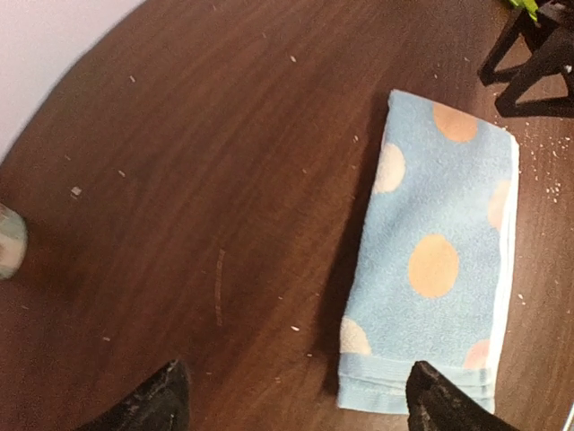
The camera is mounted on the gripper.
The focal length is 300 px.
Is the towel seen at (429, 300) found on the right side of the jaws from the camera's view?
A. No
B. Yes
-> B
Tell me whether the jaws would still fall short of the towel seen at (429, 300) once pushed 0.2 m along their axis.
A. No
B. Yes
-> A
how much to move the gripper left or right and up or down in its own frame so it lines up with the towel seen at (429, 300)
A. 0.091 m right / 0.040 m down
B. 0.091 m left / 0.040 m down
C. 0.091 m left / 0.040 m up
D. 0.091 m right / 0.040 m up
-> A
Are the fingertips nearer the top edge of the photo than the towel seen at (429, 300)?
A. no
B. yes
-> A
